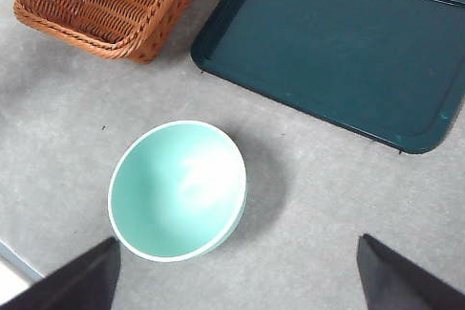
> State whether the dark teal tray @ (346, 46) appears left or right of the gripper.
Right
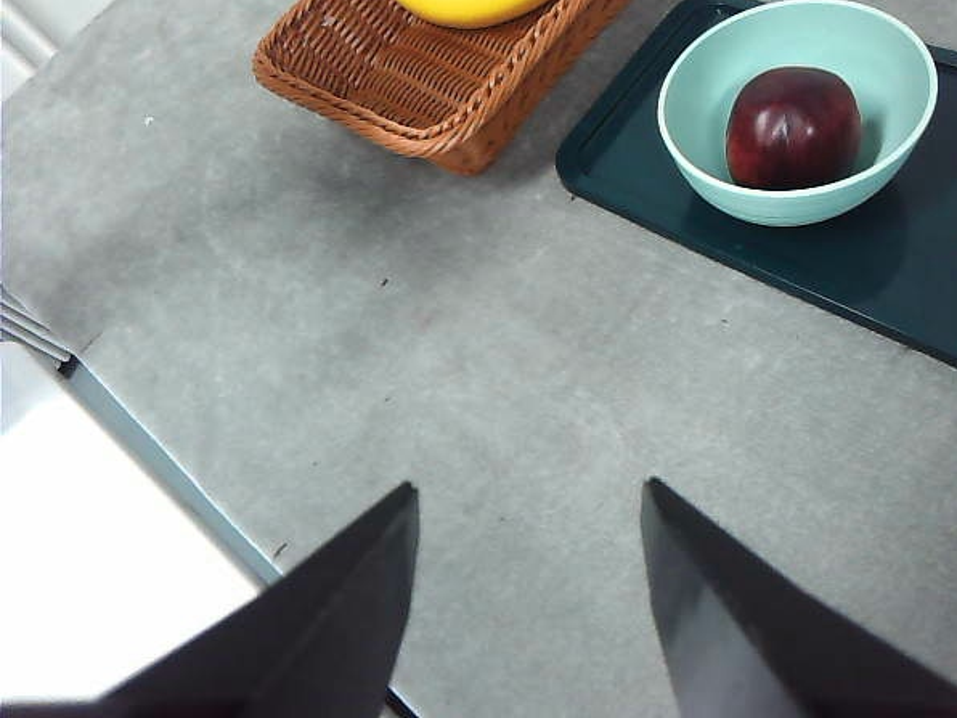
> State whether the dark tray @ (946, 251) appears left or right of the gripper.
Right
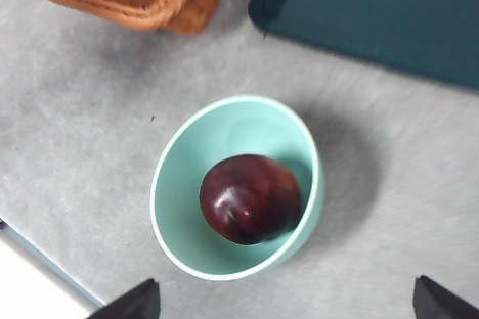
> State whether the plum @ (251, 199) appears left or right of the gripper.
Left
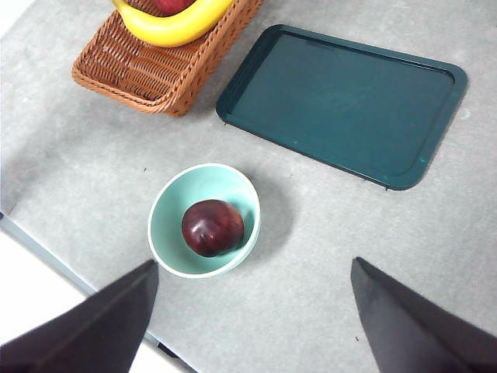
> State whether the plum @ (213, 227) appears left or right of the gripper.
Left
